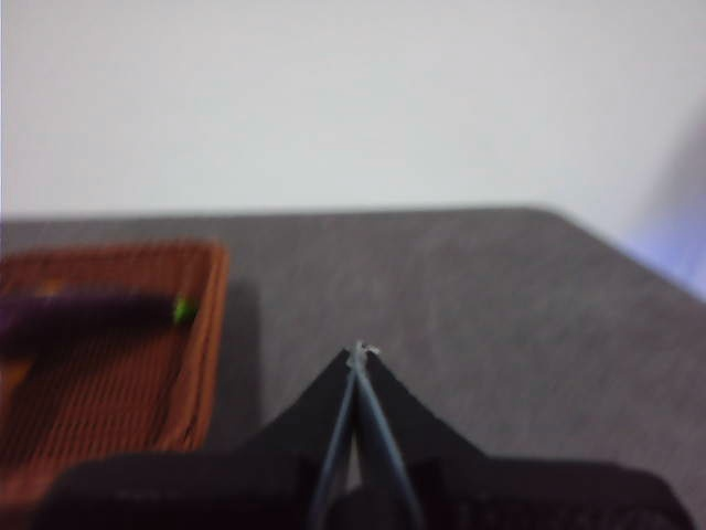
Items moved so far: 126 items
Input: Say the depth of the eggplant at <89, 313>. A rough figure will do. Use a full sentence.
Output: In this image, the depth of the eggplant at <89, 313> is roughly 333mm.
Input: How far is the surface at <677, 306> from where the picture was taken? A rough figure will do. Use a full sentence.
Output: The distance from the camera to the surface at <677, 306> is 501mm.
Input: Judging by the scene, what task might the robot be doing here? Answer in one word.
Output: Picking
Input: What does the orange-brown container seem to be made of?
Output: Woven wicker or plastic
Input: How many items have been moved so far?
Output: 126 items
Input: Next: the surface at <212, 17> or the basket at <122, 366>, which is closer to the camera? Use a full sentence.
Output: Looking at the surface at <212, 17> and the basket at <122, 366>, what sits nearer the lens is the basket at <122, 366>.
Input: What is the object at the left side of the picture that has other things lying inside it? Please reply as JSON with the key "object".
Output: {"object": "basket"}
